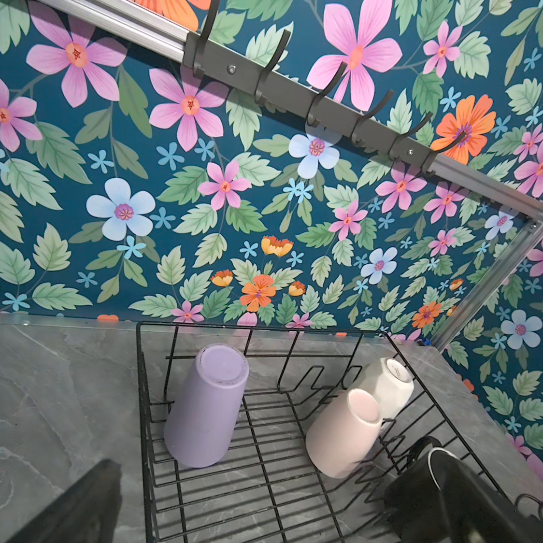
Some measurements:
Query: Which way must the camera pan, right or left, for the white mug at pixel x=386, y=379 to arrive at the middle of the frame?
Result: right
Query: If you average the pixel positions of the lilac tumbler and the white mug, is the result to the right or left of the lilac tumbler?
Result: right
